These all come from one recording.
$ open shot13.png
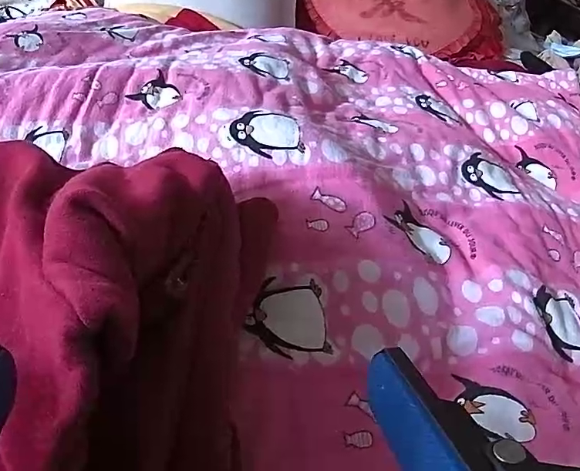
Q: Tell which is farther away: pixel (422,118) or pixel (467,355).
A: pixel (422,118)
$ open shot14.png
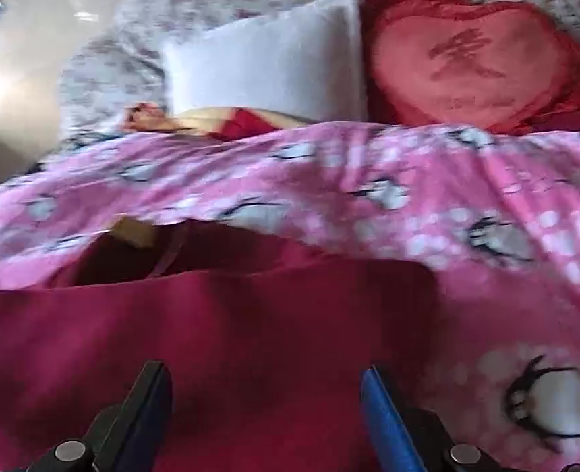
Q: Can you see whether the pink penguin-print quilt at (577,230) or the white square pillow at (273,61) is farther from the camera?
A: white square pillow
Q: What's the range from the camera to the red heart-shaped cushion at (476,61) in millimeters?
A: 576
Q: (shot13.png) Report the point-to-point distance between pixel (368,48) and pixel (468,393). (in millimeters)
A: 445
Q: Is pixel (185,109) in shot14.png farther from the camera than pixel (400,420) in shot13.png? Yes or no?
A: yes
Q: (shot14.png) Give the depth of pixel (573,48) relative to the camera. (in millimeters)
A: 535
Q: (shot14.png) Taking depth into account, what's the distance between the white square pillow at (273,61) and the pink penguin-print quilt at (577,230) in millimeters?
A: 564
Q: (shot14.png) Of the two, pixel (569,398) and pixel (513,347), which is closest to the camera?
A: pixel (569,398)
